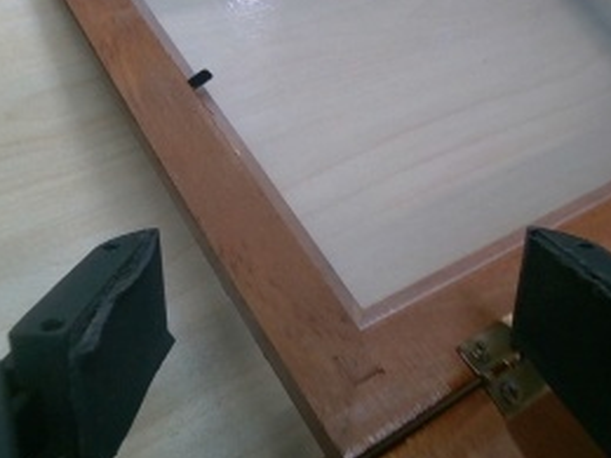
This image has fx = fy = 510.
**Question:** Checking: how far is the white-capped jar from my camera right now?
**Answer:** I can't find the white-capped jar in this picture.

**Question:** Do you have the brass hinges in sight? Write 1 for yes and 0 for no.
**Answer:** 1

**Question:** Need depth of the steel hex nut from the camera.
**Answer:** I'd need a view that shows the steel hex nut, and this one doesn't.

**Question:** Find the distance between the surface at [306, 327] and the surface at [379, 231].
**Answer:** 87 mm

